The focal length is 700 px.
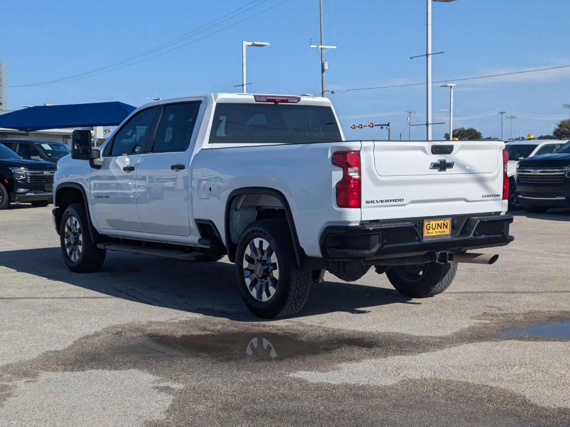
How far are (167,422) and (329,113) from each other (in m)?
4.98

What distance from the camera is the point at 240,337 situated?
5.71 meters

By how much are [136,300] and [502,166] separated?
385 centimetres

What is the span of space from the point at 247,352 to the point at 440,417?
70.5 inches

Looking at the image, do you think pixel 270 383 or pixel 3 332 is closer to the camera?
pixel 270 383

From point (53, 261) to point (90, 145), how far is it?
92.3 inches

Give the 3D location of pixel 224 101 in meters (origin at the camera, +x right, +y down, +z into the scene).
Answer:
(-0.63, -1.18, 7.37)

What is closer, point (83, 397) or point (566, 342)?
point (83, 397)

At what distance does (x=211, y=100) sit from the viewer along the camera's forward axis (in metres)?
7.29

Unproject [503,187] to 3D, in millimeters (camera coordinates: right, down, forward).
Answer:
(2011, -237, 6441)

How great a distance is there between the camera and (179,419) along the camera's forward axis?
391 centimetres

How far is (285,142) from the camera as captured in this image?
7664mm

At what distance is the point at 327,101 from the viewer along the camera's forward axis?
8.08 m

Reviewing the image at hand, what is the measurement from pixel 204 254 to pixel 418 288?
7.26ft

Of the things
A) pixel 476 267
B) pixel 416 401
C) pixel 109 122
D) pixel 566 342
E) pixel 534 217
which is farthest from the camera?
pixel 109 122

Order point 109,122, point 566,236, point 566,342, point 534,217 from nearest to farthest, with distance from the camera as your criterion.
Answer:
1. point 566,342
2. point 566,236
3. point 534,217
4. point 109,122

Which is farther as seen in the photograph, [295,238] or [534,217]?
[534,217]

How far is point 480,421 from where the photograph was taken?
12.6 ft

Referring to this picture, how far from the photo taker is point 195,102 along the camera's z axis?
294 inches

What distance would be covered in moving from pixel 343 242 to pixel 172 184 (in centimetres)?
244

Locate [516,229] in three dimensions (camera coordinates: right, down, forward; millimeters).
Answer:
(4536, 318, 13766)

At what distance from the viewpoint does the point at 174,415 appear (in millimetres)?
3975

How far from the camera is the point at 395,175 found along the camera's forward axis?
18.5 ft
